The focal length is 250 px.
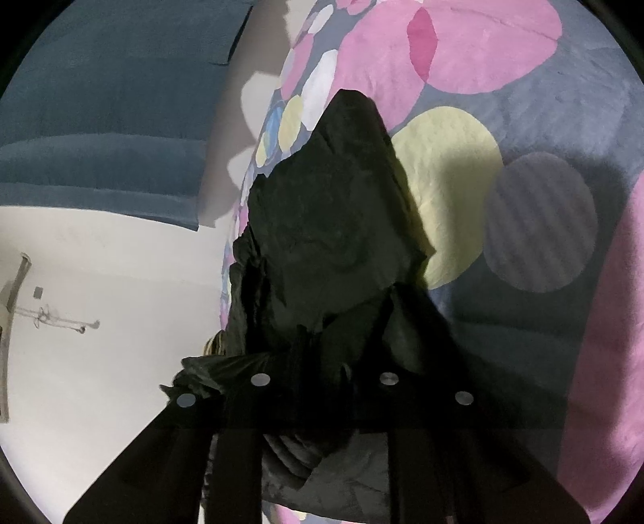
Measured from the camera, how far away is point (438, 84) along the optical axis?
0.323 feet

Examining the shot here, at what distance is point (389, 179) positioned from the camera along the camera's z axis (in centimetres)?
11.8

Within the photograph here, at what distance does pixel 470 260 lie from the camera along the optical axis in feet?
0.29

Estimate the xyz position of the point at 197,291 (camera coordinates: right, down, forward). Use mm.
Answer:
(-765, 124, 1332)

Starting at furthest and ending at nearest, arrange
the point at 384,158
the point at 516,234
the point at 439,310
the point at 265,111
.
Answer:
the point at 265,111, the point at 384,158, the point at 439,310, the point at 516,234

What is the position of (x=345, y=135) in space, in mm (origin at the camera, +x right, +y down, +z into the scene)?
(13, -84, 137)

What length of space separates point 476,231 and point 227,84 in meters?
0.75

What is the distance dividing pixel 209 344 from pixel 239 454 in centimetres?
97.3

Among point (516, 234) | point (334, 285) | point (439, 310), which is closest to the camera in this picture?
point (516, 234)

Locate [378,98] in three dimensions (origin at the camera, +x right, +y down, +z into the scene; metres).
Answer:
(0.040, -0.130, 0.150)

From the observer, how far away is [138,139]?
0.47m

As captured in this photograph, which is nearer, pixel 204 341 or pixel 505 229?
pixel 505 229

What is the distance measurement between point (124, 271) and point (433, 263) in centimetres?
153.8

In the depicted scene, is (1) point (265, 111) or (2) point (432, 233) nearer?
(2) point (432, 233)

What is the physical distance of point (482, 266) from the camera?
0.273 ft

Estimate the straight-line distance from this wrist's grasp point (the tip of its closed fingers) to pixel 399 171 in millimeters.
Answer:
105

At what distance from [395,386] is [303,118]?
13.03 inches

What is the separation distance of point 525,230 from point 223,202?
983mm

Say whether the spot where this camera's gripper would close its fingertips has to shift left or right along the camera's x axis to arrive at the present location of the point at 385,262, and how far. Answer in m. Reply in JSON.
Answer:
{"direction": "right", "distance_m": 0.028}

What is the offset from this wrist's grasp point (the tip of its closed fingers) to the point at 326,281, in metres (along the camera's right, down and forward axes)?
(-0.001, -0.029, 0.029)

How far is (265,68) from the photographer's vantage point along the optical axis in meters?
0.49

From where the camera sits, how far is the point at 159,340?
1068 mm

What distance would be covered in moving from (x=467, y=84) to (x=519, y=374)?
0.428 feet

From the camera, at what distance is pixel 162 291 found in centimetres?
120.3

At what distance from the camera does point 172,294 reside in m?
1.23

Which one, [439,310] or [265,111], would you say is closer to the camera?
[439,310]

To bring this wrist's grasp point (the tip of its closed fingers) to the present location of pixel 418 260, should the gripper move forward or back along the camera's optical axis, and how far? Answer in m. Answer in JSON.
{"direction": "back", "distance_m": 0.022}
